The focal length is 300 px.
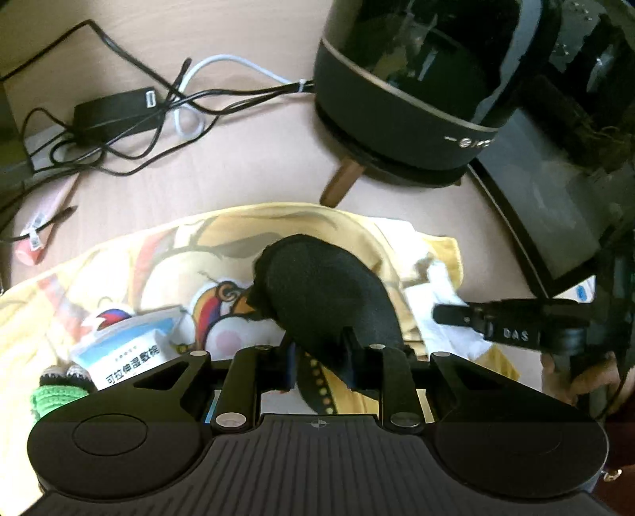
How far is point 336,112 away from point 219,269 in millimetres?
180

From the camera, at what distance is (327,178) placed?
1.101 feet

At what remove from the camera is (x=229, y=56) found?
10.53 inches

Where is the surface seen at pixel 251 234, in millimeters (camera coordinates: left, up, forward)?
(63, 29, 278)

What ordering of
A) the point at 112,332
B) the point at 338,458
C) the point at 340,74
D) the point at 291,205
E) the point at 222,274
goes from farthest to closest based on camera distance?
1. the point at 291,205
2. the point at 222,274
3. the point at 340,74
4. the point at 112,332
5. the point at 338,458

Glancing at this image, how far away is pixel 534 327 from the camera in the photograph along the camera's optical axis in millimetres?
178

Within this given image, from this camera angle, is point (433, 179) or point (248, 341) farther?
point (433, 179)

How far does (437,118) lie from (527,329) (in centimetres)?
17.7

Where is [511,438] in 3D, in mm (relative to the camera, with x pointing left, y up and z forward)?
(-43, -39, 47)

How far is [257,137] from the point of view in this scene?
34.1cm

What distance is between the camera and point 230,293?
0.250 metres

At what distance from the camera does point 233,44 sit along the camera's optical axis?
29.4 cm

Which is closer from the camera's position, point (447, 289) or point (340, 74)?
point (340, 74)

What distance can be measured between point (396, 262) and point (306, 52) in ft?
1.018

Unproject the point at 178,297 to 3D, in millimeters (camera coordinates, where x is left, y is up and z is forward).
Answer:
(120, -28, 237)

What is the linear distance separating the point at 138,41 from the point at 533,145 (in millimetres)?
508

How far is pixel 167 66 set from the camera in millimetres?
280

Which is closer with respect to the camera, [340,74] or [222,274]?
[340,74]

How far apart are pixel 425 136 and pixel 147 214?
0.886 ft

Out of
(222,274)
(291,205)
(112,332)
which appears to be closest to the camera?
(112,332)

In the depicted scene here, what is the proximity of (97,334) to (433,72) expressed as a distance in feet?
1.089

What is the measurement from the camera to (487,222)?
375 mm

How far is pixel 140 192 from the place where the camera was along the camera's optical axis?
0.894 feet
